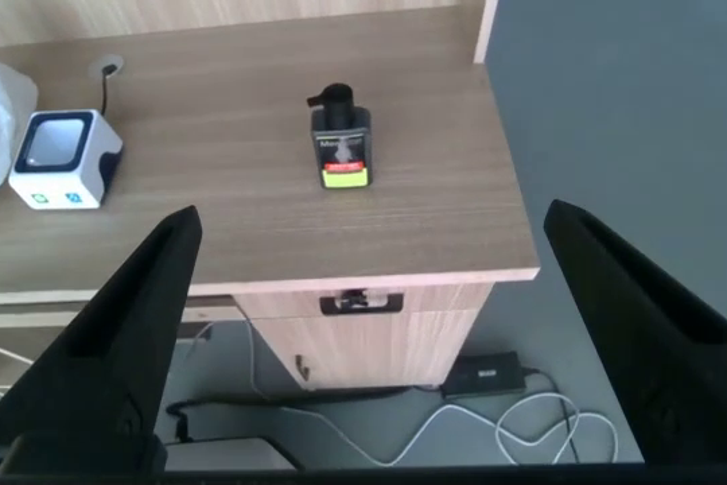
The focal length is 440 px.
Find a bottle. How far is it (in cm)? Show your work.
Position in the image: (342, 120)
Endpoints: (314, 140), (371, 132)
Apparent size = √((371 − 314)² + (140 − 132)²) = 58 px
True size ≈ 6.0 cm
Depth = focal length × true size ÷ apparent size = 440 × 6.0 ÷ 58 = 45.5 cm
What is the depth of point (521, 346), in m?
1.131
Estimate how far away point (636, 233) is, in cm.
128.3
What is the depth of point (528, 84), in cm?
162.0
